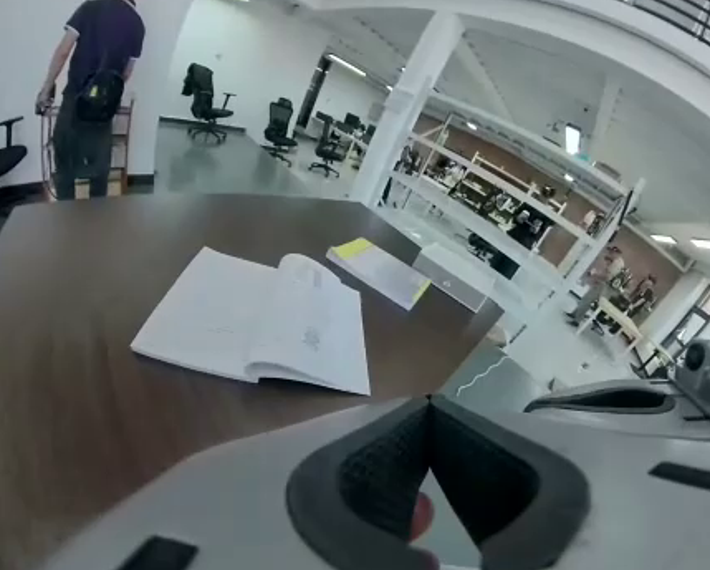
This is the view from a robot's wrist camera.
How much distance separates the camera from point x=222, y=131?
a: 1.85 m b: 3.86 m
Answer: b
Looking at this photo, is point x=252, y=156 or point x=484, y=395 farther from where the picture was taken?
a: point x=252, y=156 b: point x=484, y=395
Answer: a
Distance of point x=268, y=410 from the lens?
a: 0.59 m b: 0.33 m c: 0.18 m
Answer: b
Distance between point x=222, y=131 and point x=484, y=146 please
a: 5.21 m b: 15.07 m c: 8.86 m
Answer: a
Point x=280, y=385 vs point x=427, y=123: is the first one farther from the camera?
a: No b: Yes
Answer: a
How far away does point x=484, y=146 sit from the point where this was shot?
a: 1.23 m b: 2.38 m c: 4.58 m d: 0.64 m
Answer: c
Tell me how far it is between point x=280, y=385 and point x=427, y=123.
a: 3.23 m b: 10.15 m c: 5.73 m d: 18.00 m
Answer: c
